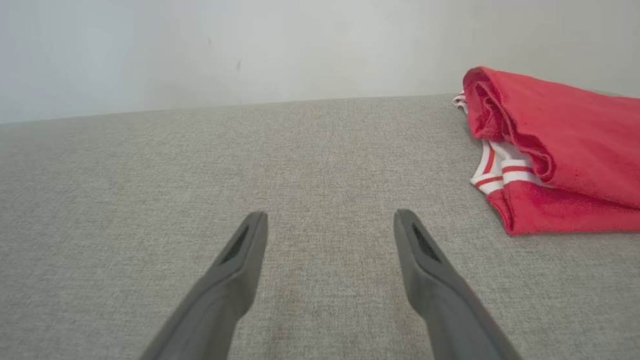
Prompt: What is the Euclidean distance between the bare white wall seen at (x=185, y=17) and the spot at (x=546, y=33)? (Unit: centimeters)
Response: 48.8

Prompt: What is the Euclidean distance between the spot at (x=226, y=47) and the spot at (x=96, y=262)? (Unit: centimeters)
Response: 38.1

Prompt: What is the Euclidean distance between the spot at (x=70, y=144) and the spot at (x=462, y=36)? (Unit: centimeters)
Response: 46.9

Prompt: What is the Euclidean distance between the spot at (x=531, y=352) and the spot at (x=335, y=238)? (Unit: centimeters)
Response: 10.1

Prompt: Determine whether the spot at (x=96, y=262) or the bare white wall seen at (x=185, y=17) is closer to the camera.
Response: spot at (x=96, y=262)

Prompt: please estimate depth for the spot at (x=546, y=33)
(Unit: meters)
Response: 0.427

